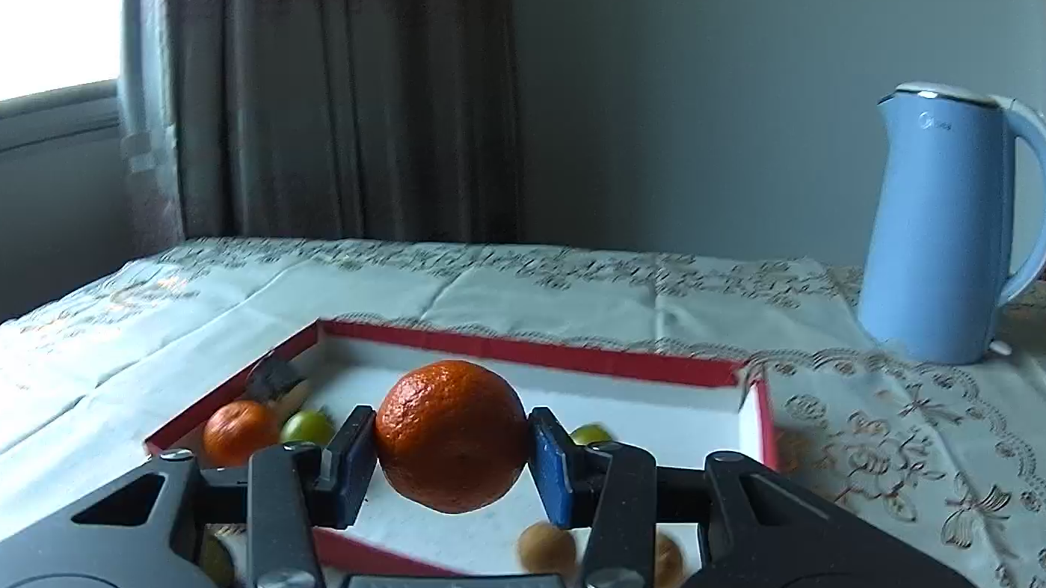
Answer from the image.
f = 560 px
How much jaw opening does the tangerine located at (450,426) require? Roughly 0.034 m
closer to camera: the tangerine located at (450,426) or the green fruit located at (305,426)? The tangerine
I need the actual distance from the green fruit located at (305,426) to the tangerine located at (450,426), not the on-screen one. Roughly 0.195 m
